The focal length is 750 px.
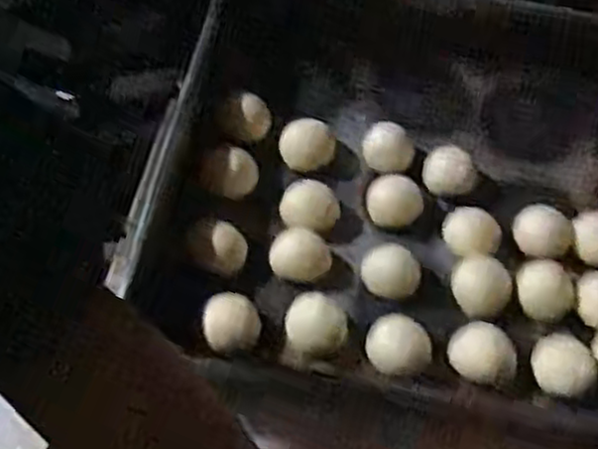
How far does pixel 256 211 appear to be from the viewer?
2.126ft

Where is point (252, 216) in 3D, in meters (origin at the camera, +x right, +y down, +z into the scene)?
(-0.039, -0.007, 0.640)

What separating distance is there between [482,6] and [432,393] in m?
0.399

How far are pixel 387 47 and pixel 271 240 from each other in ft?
0.967

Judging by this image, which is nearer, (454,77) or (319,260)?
(319,260)

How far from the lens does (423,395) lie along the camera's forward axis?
57.9 cm

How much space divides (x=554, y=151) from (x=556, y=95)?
2.28 inches

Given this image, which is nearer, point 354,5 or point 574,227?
point 574,227

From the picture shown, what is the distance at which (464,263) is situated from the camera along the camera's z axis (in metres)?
0.639

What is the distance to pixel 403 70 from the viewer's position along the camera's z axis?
0.819 metres

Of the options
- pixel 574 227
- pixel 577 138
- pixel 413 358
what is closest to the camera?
pixel 413 358

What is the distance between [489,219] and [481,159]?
8.1cm

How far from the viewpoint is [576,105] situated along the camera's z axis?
76.6 centimetres

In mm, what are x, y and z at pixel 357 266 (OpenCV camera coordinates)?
(50, 36, 637)

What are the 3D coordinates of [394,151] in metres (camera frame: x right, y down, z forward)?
(0.087, -0.067, 0.690)

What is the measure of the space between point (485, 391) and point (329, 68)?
1.329 feet

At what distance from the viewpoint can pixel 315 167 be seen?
0.694m

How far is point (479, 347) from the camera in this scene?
0.586 metres

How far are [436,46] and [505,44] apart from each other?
7.1cm

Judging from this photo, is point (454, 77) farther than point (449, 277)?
Yes

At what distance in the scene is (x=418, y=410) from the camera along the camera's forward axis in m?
0.575

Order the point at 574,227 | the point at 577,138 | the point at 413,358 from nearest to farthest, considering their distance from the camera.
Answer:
1. the point at 413,358
2. the point at 574,227
3. the point at 577,138

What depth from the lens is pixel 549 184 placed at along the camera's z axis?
694 millimetres
